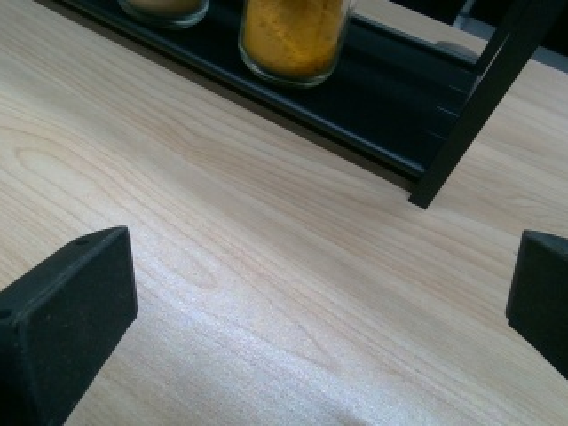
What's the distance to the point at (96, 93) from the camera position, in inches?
Depth: 6.7 in.

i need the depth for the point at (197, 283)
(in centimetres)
11.2 cm, roughly.

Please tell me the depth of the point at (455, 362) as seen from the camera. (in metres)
Looks like 0.111 m.

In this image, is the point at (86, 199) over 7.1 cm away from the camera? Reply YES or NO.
YES.

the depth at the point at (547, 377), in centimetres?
Roughly 11.4 cm from the viewpoint.

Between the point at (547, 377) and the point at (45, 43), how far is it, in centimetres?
25.0 cm or so.

